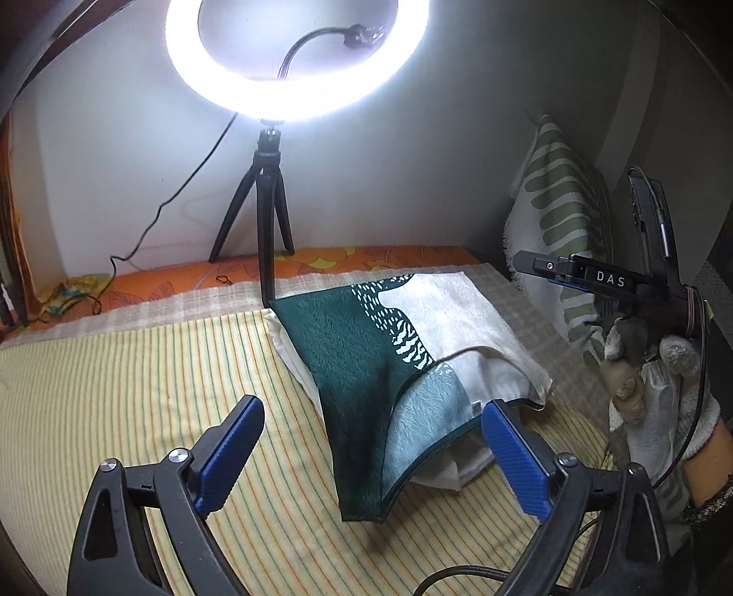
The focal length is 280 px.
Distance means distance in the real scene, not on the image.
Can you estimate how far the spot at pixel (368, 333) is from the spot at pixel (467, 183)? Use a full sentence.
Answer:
In the real scene, the spot at pixel (467, 183) and the spot at pixel (368, 333) are separated by 43.4 cm, point to point.
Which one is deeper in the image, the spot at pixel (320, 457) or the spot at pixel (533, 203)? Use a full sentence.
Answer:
Of the spot at pixel (533, 203) and the spot at pixel (320, 457), the more distant from the viewpoint is the spot at pixel (533, 203).
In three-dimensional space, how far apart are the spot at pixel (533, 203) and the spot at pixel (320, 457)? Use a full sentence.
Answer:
The spot at pixel (533, 203) and the spot at pixel (320, 457) are 62.3 cm apart.
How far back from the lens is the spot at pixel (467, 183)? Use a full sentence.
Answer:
From the viewpoint of this photo, the spot at pixel (467, 183) is 50.6 cm away.
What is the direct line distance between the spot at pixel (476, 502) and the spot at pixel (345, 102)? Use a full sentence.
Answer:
The distance separating the spot at pixel (476, 502) and the spot at pixel (345, 102) is roughly 42.2 cm.
